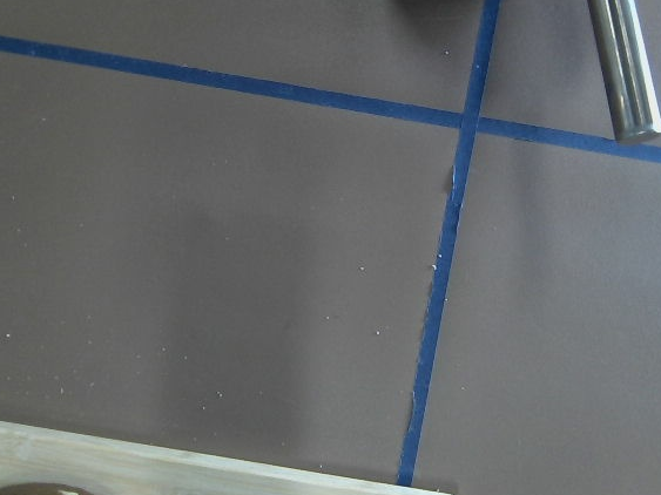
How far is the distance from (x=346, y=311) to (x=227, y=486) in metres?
0.133

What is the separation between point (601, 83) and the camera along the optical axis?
34.2 cm

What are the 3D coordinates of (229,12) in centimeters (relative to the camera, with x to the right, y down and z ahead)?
(-6.5, -15.3, 35.1)

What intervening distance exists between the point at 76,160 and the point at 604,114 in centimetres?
34.3

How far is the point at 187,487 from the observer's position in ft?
1.137

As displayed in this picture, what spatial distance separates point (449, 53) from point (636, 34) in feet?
0.422

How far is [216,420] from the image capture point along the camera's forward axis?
360mm

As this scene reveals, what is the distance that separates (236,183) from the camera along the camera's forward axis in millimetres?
354

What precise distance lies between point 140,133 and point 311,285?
0.150 m

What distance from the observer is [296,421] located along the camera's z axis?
35.7 centimetres

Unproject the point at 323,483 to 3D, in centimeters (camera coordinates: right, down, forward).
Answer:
(-0.4, 14.9, 34.5)

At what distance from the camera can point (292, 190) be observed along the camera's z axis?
0.353 meters

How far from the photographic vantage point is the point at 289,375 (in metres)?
0.357

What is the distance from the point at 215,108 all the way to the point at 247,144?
3.1 centimetres

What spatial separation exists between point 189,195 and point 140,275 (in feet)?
0.203

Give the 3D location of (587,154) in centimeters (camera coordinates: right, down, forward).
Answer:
(16.5, -6.0, 34.4)

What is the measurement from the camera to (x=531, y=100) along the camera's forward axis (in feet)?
1.129

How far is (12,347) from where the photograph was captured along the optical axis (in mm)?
366
